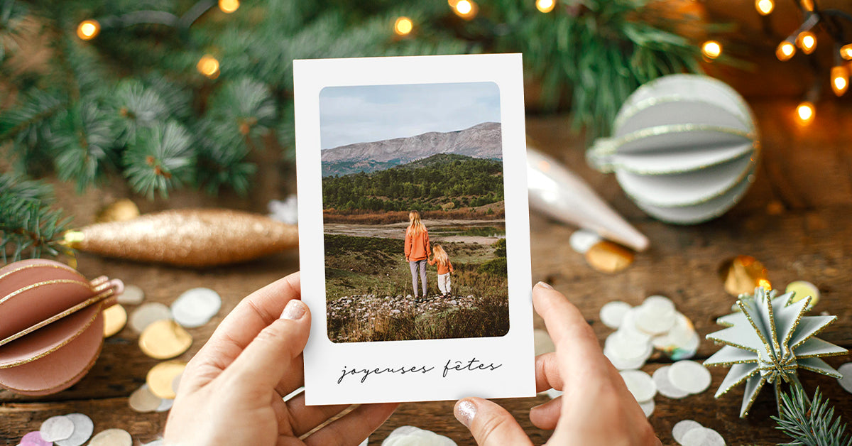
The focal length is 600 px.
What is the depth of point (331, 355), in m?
0.29
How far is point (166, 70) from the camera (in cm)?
42.5
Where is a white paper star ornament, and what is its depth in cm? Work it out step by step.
Position in the image: (770, 344)
Endpoints: (706, 365), (836, 317)
Size in pixels = sqrt((836 - 706)**2 + (365 - 317)**2) = 139 px
Physical size ~ 6.7 cm
Depth = focal length * physical size / size in pixels = 600 * 6.7 / 139 = 28.9 cm
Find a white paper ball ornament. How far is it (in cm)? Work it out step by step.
Position in the image: (681, 148)
Endpoints: (586, 156), (758, 140)
Size in pixels = sqrt((758 - 586)**2 + (156 - 140)**2) = 173 px
Physical size ~ 10.4 cm
Depth = focal length * physical size / size in pixels = 600 * 10.4 / 173 = 36.1 cm
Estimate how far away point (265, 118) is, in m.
0.40
